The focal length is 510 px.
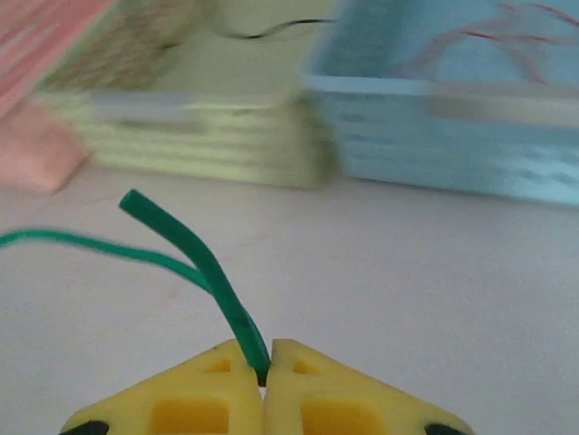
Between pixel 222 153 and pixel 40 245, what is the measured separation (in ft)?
0.520

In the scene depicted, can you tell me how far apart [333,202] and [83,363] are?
17.3 cm

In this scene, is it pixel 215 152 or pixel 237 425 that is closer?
pixel 237 425

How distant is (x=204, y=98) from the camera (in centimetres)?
27.1

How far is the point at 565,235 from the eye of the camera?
25.6 centimetres

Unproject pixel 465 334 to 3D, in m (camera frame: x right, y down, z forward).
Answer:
(0.080, 0.053, 0.239)

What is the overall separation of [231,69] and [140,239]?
17.8 centimetres

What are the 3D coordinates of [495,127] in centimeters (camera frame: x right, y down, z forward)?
(9.2, -4.1, 23.0)

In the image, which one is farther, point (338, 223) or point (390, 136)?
point (338, 223)

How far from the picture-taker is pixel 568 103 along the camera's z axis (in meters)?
0.200

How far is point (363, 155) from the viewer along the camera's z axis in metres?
0.286

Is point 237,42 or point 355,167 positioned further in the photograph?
point 237,42

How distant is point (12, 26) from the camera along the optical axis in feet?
1.706

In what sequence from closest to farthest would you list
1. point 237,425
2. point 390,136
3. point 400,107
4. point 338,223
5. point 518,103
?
1. point 237,425
2. point 518,103
3. point 400,107
4. point 390,136
5. point 338,223

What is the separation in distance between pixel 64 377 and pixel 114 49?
256mm

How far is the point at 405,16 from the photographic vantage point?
388 mm

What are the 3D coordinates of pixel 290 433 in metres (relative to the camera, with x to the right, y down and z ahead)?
(0.000, 0.027, 0.064)

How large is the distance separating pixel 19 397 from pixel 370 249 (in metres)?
0.215

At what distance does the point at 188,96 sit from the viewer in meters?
0.275

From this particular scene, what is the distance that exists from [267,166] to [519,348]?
0.543 ft

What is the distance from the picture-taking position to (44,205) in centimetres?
38.7

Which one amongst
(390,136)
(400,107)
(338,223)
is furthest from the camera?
(338,223)

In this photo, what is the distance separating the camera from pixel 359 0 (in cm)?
30.1
